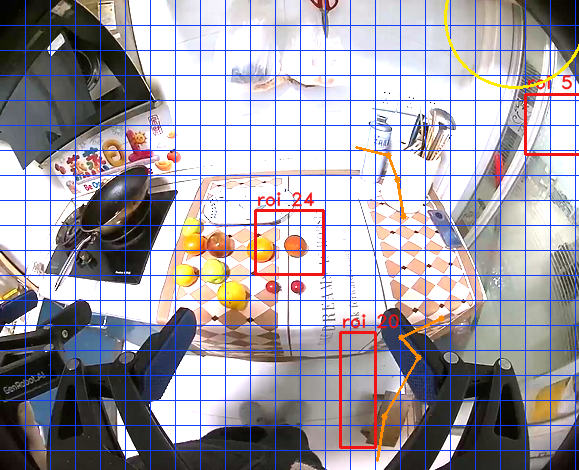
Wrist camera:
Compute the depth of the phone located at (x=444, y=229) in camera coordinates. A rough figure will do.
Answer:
60 centimeters.
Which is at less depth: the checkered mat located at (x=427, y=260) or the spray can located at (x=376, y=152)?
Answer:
The checkered mat.
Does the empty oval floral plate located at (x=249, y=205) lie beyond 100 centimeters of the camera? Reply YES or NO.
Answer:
NO.
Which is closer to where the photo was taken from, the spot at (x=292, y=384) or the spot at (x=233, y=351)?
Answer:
The spot at (x=233, y=351).
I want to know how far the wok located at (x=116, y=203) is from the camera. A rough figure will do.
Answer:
66 centimeters.
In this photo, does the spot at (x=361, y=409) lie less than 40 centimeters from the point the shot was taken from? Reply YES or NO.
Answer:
NO.
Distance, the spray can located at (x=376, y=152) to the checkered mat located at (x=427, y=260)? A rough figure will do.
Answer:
37 centimeters.
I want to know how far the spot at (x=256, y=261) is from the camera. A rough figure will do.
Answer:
56 centimeters.
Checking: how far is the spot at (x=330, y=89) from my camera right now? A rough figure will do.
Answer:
56 centimeters.
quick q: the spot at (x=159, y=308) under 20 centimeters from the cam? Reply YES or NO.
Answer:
NO.
